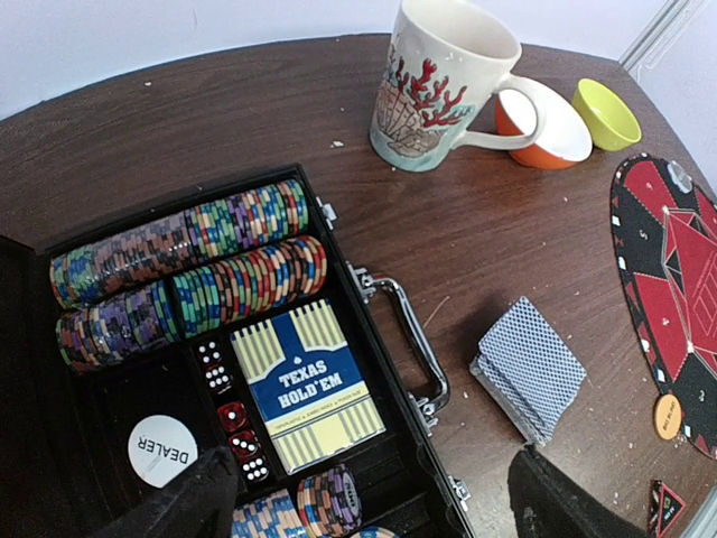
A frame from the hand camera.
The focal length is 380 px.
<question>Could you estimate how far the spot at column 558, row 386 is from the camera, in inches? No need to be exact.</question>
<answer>Roughly 10 inches.</answer>
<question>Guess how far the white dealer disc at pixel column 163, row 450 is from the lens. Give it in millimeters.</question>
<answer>194 millimeters, roughly.</answer>
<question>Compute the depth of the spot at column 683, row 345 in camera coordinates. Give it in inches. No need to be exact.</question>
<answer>The spot at column 683, row 345 sits about 13 inches away.</answer>
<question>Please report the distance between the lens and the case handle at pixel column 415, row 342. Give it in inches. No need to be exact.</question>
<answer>Its depth is about 10 inches.</answer>
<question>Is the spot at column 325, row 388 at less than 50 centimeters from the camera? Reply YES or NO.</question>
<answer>YES</answer>
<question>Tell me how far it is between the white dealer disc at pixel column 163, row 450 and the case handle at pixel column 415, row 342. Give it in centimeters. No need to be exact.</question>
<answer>It comes to 18 centimeters.</answer>
